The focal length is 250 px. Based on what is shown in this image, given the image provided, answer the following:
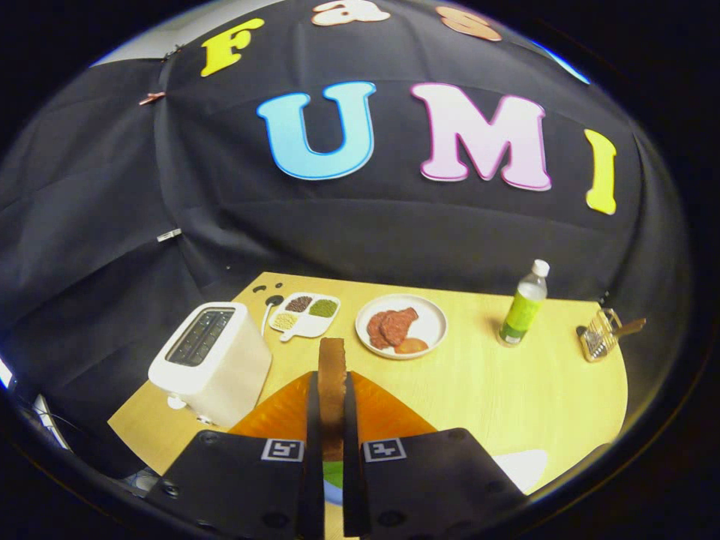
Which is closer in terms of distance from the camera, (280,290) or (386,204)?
(386,204)

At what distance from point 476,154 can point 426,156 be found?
12.4cm

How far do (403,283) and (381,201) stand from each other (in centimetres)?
28.3

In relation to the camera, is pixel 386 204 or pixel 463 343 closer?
pixel 463 343

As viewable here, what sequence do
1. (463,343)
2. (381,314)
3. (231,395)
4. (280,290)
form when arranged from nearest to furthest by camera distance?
(231,395) → (463,343) → (381,314) → (280,290)

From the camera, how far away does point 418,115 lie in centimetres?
45.6

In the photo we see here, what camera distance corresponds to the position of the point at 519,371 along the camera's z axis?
371 millimetres

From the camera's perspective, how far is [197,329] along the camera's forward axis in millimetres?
315

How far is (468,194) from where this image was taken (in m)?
0.533

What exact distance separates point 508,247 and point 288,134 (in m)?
0.672

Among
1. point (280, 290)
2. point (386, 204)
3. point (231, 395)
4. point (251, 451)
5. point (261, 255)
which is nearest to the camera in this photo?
point (251, 451)

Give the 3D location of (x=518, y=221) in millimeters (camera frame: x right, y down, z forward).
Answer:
(412, -146, 529)

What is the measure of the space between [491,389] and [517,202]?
1.608ft

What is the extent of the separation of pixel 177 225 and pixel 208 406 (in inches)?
33.02

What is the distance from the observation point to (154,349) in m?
0.634

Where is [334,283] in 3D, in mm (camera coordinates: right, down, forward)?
(-73, 44, 718)

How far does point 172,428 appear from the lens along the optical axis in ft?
0.836

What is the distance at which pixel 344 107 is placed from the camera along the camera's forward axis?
0.473m

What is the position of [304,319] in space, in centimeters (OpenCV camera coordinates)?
(-12.8, 13.1, 54.9)

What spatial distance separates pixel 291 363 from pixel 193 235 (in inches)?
28.62

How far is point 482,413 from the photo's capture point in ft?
1.004

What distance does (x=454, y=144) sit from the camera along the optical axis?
1.551 feet

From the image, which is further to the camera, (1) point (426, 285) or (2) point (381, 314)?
(1) point (426, 285)
